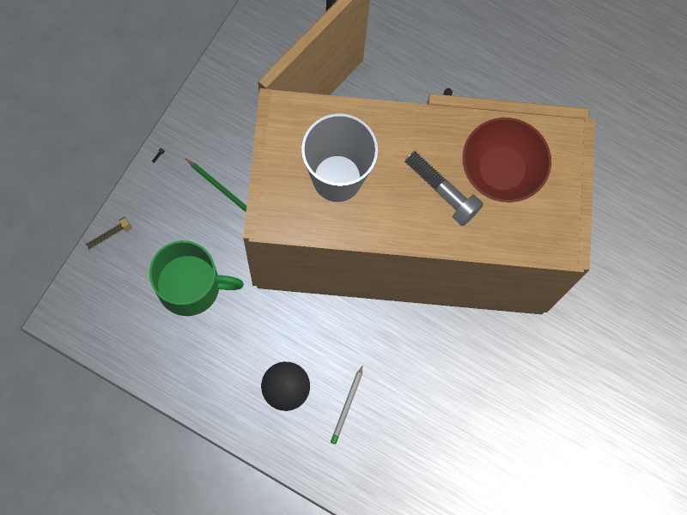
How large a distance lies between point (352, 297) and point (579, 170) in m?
0.388

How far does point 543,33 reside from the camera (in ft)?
5.832

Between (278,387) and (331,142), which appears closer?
(331,142)

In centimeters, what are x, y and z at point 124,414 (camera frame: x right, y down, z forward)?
(-46.4, 33.3, 250.8)

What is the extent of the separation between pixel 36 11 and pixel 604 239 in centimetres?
158.6

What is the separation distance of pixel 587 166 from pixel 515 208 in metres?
0.106

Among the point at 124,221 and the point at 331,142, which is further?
the point at 124,221

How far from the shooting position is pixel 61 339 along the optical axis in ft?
5.388

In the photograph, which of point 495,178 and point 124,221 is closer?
point 495,178

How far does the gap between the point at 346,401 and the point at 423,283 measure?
0.207m

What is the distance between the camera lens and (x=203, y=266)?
1.670 metres

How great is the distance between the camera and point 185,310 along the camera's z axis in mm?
1616

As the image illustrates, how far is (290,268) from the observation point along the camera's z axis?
153.2cm

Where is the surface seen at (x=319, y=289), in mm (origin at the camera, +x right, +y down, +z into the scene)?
(-33, 45, 1641)

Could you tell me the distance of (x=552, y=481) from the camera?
1616 mm

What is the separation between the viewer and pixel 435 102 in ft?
4.815

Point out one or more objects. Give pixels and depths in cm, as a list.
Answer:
- bowl (507, 160): 144.8 cm
- ball (285, 386): 156.9 cm

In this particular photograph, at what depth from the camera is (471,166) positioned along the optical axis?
1433mm
